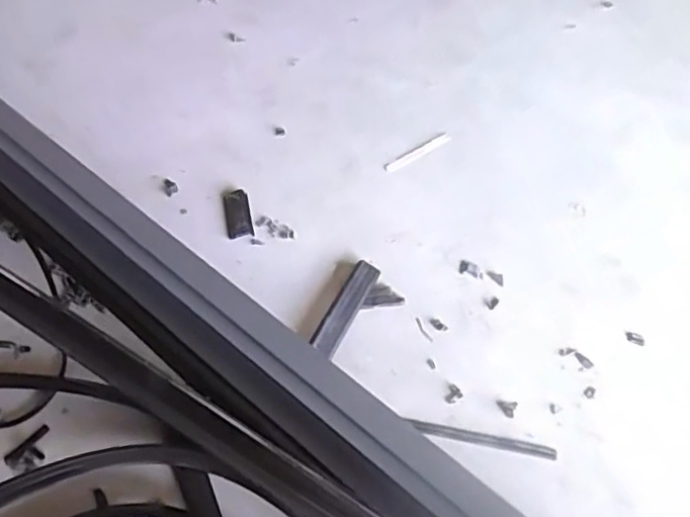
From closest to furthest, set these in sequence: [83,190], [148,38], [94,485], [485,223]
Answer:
1. [83,190]
2. [94,485]
3. [485,223]
4. [148,38]

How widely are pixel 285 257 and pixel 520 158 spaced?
0.362 meters

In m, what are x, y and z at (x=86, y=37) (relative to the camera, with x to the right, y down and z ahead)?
(-0.414, -0.355, 0.925)

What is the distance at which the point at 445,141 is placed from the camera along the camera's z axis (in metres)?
0.908

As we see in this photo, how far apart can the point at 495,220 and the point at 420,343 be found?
0.205 metres

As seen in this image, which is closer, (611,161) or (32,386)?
(32,386)

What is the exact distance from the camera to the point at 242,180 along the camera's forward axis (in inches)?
32.83

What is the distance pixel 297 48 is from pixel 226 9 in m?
0.165

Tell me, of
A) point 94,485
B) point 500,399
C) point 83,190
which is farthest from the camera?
point 500,399

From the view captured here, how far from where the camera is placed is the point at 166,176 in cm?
81.8

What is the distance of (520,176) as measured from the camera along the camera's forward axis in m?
0.890

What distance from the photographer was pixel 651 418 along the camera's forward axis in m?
0.762

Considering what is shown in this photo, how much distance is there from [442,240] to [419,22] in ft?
1.302

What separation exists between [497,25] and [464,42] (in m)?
0.070

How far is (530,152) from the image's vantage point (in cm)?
91.2

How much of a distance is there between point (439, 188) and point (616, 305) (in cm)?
24.9

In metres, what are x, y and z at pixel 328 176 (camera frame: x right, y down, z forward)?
(-0.026, -0.112, 0.846)

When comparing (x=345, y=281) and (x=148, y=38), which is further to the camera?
(x=148, y=38)

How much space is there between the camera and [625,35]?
3.476 ft

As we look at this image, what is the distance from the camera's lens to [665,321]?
0.822 metres

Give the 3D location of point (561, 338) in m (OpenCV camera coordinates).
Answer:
(0.243, 0.089, 0.788)

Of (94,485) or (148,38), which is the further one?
(148,38)

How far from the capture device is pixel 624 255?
855mm
